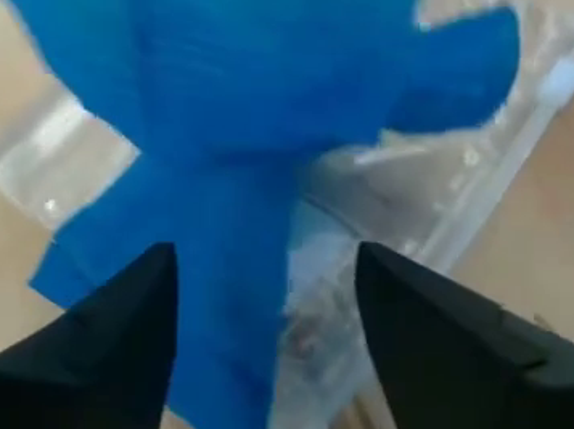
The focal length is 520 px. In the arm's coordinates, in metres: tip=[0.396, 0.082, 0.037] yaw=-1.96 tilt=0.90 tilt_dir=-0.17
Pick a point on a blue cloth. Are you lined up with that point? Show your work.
Blue cloth: at (227, 294)
Going straight down, the gripper lands at: (301, 317)
Gap right in the image ≈ -0.021 m
Gap up in the image ≈ 0.007 m
Image right, in the arm's axes = (cos(yaw), sin(yaw)) = (cos(-1.96), sin(-1.96)) = (-0.379, -0.925)
Image up, in the arm's axes = (-sin(yaw), cos(yaw)) = (0.925, -0.379)
Move = gap right · image right + gap up · image up = -0.021 · (-0.379, -0.925) + 0.007 · (0.925, -0.379) = (0.014, 0.017) m
Goal = tip + move = (0.396, 0.082) + (0.014, 0.017) = (0.410, 0.099) m
Length of the move = √(0.014² + 0.017²) = 0.022 m
Lined up (within 0.02 m)? 0.022 ≥ 0.02, so no
